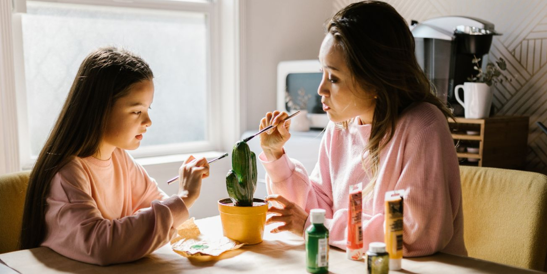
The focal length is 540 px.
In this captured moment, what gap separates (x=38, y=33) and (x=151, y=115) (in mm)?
636

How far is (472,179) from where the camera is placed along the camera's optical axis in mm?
1430

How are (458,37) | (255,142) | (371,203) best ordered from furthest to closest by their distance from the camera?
(255,142), (458,37), (371,203)

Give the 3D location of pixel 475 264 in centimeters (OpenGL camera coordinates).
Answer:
(39, -25, -107)

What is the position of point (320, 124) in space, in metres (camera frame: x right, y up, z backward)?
(0.22, 0.06, -2.59)

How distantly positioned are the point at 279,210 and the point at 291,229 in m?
0.05

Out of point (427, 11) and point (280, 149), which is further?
point (427, 11)

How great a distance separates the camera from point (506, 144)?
2172 mm

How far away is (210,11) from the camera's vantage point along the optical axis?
2740mm

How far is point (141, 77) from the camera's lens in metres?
1.29

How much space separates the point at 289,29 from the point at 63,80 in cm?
122

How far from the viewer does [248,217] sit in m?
1.20

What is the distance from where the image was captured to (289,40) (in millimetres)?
2920

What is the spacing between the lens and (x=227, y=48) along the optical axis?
2756 mm

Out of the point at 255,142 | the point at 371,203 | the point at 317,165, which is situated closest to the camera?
the point at 371,203

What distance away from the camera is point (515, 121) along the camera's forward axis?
2182 millimetres

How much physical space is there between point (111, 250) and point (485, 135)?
1.52 m

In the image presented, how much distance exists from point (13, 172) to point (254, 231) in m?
1.21

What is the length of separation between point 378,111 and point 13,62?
1441 mm

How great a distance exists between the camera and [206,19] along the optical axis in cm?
276

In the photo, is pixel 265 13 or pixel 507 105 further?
pixel 265 13

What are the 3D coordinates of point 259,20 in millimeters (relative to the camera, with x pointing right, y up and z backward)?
(-73, 595, -2777)

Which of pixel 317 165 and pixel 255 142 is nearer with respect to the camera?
pixel 317 165
